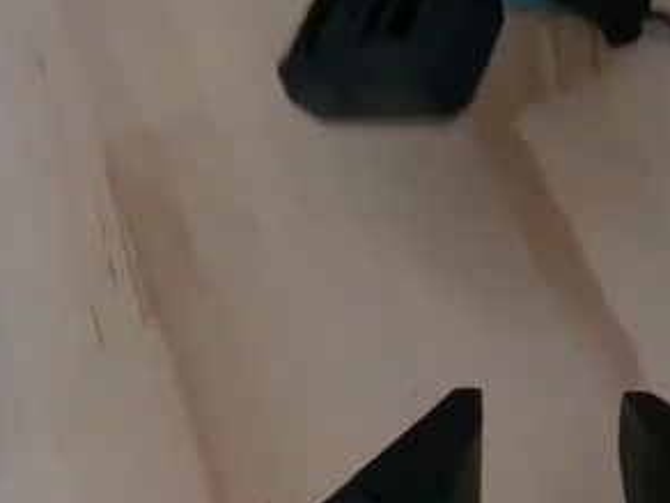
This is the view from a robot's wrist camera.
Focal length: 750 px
point (301, 407) camera distance: 24.1 cm
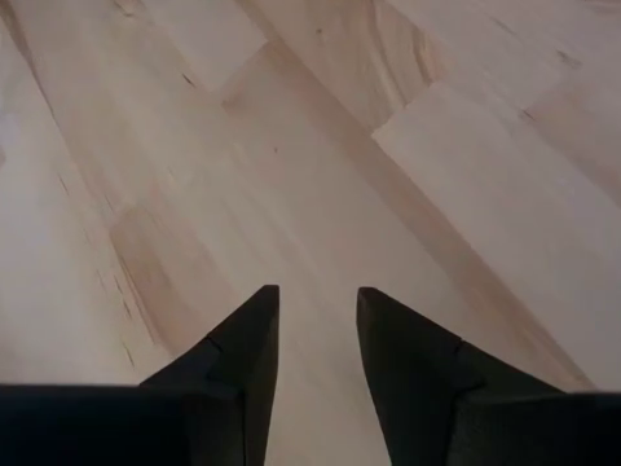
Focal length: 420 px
point (140, 219) camera distance: 22.1 cm
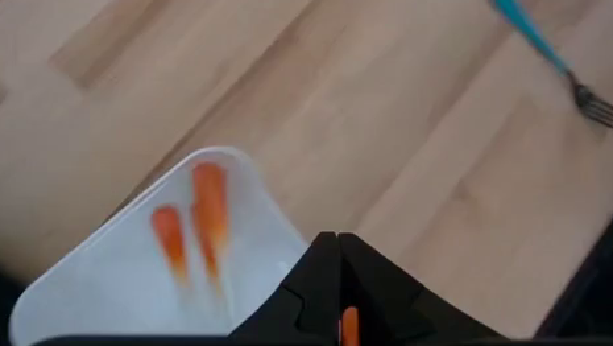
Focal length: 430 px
point (166, 115) camera distance: 28.3 cm
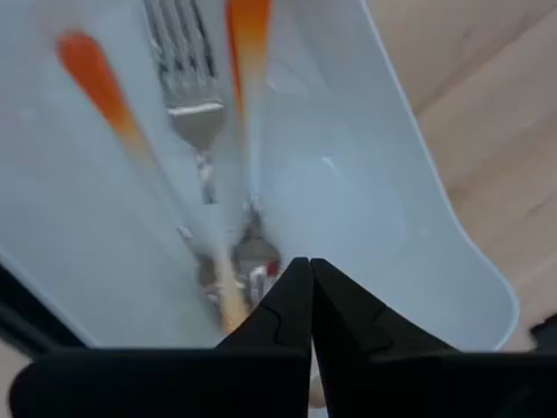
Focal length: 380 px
point (410, 256) camera distance: 22.6 cm
